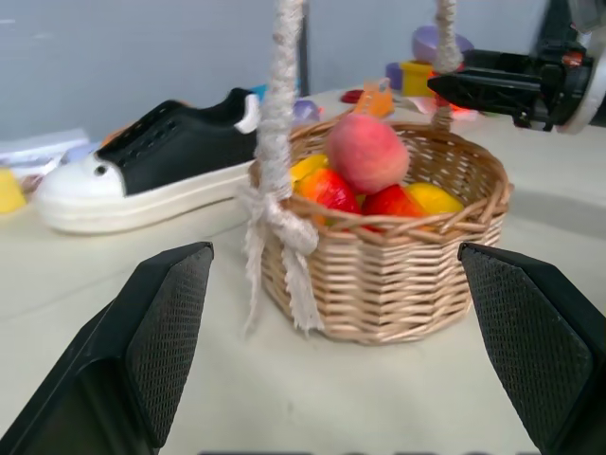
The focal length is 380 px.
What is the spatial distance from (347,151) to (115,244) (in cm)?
25.2

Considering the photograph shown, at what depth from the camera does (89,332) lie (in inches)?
2.42

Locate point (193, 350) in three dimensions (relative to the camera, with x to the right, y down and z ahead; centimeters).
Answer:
(-2.5, 2.8, 8.6)

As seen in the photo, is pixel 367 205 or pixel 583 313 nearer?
pixel 583 313

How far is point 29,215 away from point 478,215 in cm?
47.5

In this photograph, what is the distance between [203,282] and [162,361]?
2.7 cm

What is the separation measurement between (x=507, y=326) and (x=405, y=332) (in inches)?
7.00

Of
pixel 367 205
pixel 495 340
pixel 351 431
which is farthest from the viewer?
pixel 367 205

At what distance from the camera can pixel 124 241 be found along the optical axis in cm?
37.9

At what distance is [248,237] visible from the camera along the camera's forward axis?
0.792 ft

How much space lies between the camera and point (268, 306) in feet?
0.953

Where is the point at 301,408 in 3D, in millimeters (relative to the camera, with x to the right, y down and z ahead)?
(-1, 104, 218)

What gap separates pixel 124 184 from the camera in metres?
0.383

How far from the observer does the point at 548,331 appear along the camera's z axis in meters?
0.067

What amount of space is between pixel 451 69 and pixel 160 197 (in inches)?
11.85

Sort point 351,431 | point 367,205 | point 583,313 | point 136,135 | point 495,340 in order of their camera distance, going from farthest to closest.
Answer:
point 136,135, point 367,205, point 351,431, point 495,340, point 583,313

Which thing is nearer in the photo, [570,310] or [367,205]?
[570,310]

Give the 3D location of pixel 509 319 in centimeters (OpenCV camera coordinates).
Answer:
(4.4, 1.9, 7.9)

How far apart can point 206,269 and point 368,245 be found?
13.2 cm

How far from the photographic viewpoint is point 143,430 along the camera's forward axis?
64 mm

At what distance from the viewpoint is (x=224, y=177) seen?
1.398 ft

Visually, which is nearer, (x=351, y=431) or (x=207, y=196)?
(x=351, y=431)

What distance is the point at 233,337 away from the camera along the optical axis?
10.44 inches
